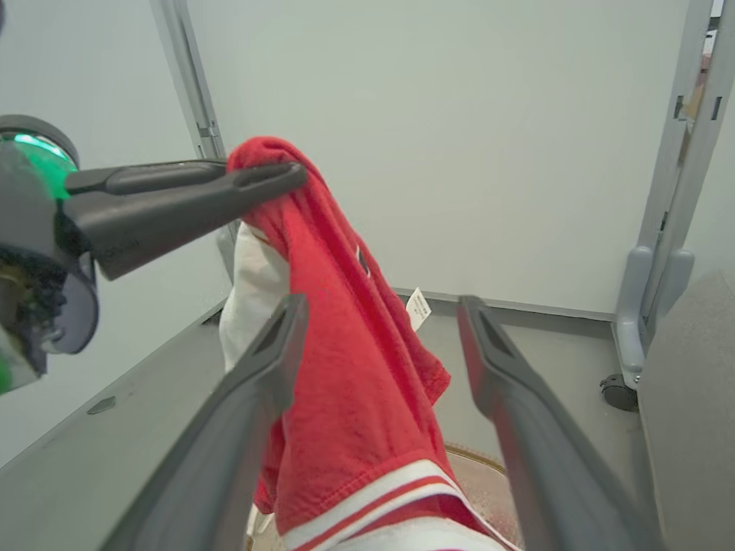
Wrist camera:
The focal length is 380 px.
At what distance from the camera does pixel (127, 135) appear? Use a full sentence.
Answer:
Along the camera's viewing axis, pixel (127, 135) is 0.722 m out.
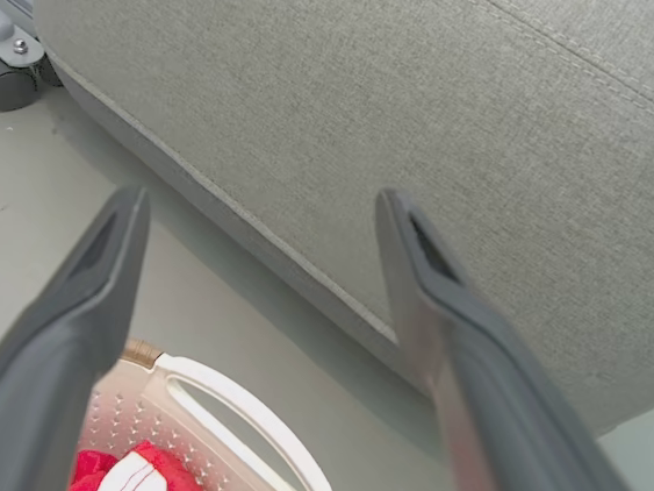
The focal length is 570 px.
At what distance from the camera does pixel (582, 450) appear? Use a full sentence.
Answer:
Along the camera's viewing axis, pixel (582, 450) is 0.069 m out.
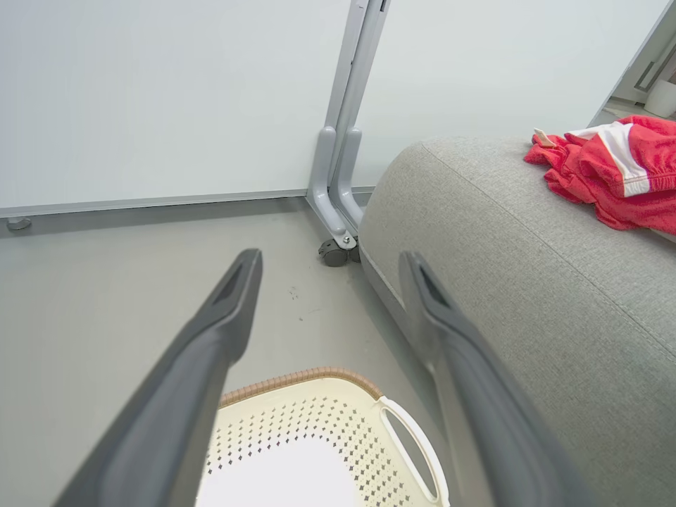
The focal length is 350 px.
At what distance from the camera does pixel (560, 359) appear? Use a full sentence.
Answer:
Along the camera's viewing axis, pixel (560, 359) is 0.359 m out.
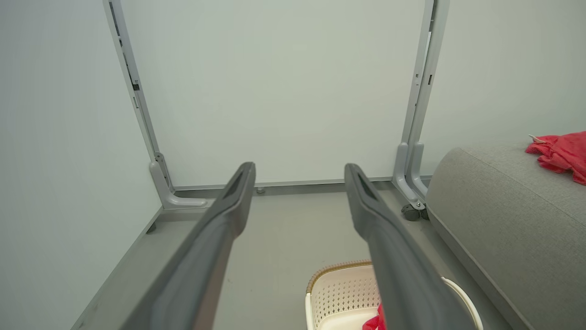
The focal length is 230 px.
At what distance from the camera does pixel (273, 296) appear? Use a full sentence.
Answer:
Along the camera's viewing axis, pixel (273, 296) is 0.594 m out.
